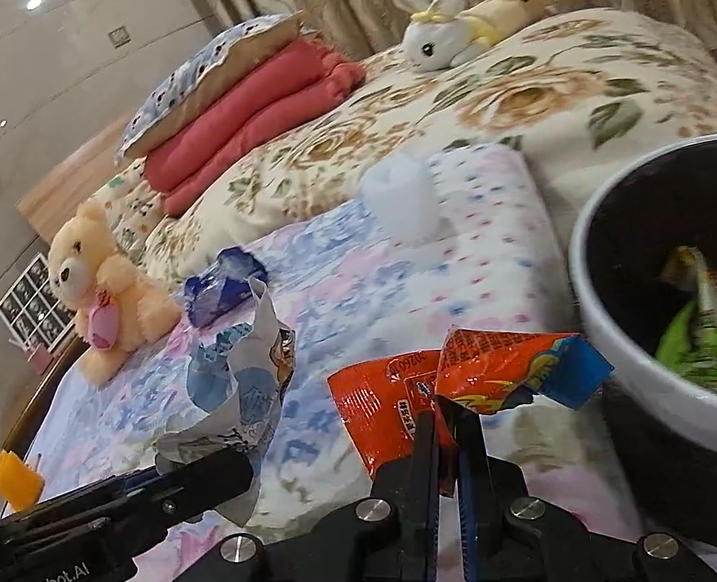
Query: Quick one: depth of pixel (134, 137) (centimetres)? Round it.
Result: Approximately 97 centimetres.
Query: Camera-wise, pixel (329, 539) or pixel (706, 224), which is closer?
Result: Pixel (329, 539) is closest.
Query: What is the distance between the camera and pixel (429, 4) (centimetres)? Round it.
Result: It's roughly 73 centimetres from the lens.
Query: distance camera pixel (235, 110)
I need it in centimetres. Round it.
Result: I'd say 94 centimetres.
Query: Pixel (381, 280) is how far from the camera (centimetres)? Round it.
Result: 32 centimetres or so.
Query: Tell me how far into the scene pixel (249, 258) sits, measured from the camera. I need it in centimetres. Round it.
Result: Estimated at 44 centimetres.
